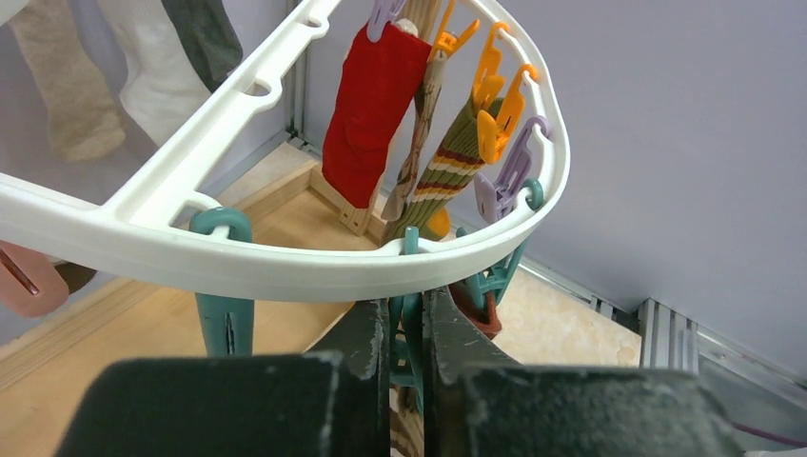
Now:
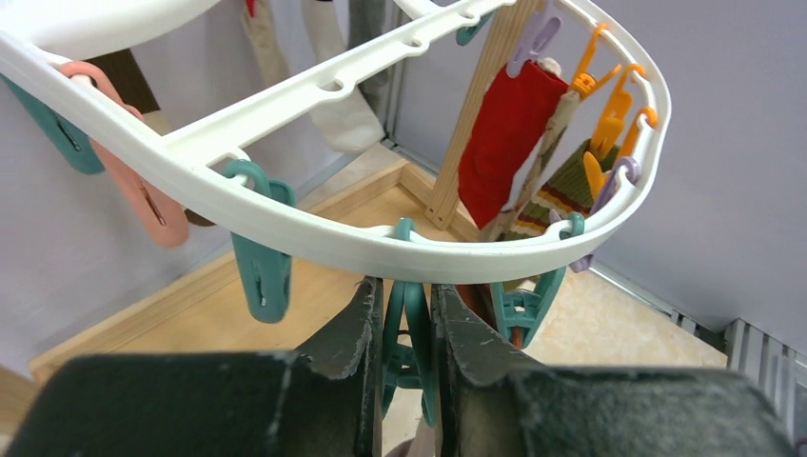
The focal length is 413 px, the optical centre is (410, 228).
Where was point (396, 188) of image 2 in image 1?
[306, 192]
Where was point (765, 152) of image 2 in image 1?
[666, 142]
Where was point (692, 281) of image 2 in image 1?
[607, 266]
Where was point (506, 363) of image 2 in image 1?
on the gripper
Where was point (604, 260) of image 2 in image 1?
[526, 251]
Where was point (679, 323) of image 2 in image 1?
[598, 308]
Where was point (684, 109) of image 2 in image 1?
[592, 100]
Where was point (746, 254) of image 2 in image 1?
[653, 239]
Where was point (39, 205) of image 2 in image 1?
out of view
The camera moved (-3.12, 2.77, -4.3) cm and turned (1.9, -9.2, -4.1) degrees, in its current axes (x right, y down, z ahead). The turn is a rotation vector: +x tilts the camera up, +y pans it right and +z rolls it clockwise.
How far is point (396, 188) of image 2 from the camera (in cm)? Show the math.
Match in image 1: (306, 192)
Lens distortion: small
With the camera's turn undone = (306, 192) rotated by (-1.9, 9.2, 4.1) degrees = (377, 202)
Disparity in x = 377 - 396 = -19 px
Pixels from centre = 377 - 410 = -33 px
Depth = (focal length * move right - pixels from centre * move ahead) / disparity = (413 * (-3.12) - (-33) * (-4.3)) / (-19) = (-1288.56 - 141.9) / (-19) = -1430.46 / (-19) = 75.3 cm
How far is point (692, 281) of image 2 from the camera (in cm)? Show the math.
Match in image 1: (607, 266)
Lens distortion: small
With the camera's turn undone = (607, 266) rotated by (-1.9, 9.2, 4.1) degrees = (693, 302)
Disparity in y = 302 - 281 = 21 px
Pixels from centre = 302 - 228 = 74 px
Depth = (focal length * move down - pixels from centre * move ahead) / disparity = (413 * 2.77 - 74 * (-4.3)) / 21 = (1144.01 - (-318.2)) / 21 = 1462.21 / 21 = 69.6 cm
